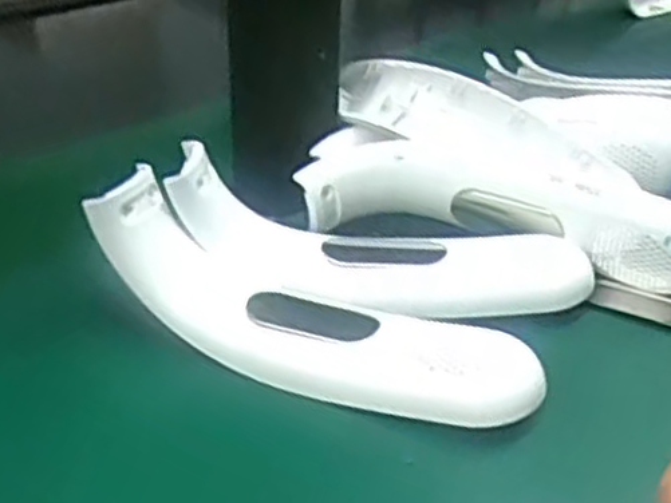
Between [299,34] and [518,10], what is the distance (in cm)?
51.9

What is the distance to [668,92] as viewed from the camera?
560 mm

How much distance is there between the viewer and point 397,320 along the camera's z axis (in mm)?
402

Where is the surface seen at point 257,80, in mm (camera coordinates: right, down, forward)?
(-40, -88, 489)

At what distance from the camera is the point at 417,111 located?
0.513m

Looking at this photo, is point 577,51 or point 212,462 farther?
point 577,51

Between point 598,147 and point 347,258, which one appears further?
point 598,147

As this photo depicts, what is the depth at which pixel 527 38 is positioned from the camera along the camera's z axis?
0.974 metres

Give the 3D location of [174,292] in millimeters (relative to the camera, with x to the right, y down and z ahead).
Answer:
(-69, 18, 408)

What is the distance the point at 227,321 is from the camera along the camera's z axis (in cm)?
40.3

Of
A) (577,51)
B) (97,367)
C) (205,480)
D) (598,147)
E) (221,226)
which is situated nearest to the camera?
(205,480)

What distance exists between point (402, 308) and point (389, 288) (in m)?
0.011

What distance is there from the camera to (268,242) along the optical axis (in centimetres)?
44.8

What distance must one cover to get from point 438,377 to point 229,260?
118mm

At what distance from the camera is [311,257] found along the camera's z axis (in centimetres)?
44.5

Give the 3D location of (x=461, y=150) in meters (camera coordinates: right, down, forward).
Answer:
(0.065, -0.052, 0.483)

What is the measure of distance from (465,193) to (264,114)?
0.370ft

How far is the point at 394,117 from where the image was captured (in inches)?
20.56

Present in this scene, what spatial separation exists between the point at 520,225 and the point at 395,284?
85 mm

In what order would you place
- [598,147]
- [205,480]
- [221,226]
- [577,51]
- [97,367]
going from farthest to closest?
[577,51] → [598,147] → [221,226] → [97,367] → [205,480]

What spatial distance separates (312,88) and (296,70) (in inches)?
0.53

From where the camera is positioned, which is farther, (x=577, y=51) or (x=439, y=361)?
(x=577, y=51)

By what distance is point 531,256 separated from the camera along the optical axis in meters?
0.457
